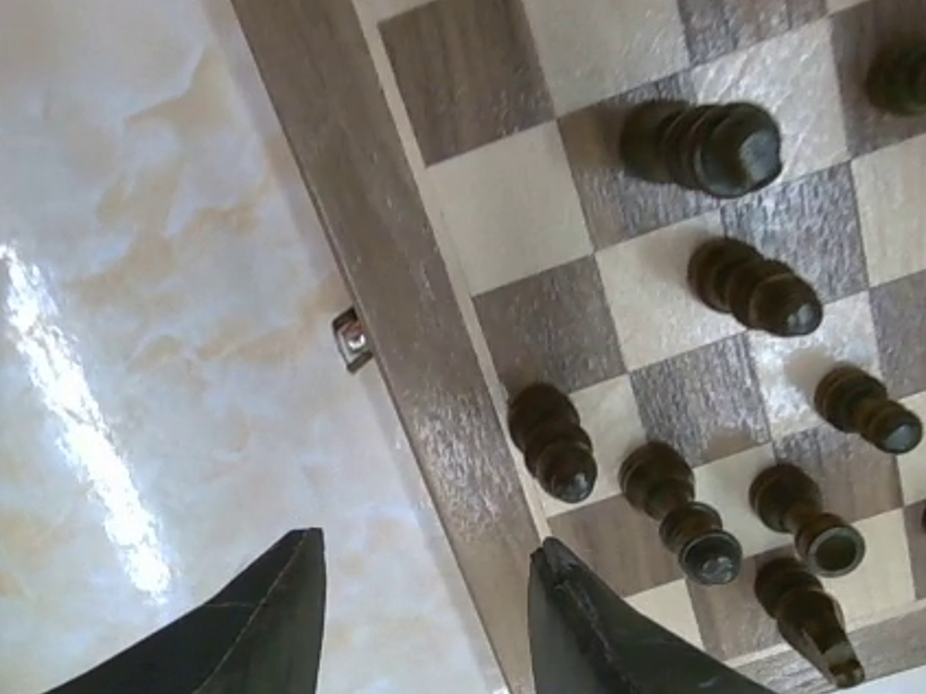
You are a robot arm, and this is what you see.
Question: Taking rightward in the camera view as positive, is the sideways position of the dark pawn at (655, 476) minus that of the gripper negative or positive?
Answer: positive

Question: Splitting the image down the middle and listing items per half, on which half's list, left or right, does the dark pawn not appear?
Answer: left

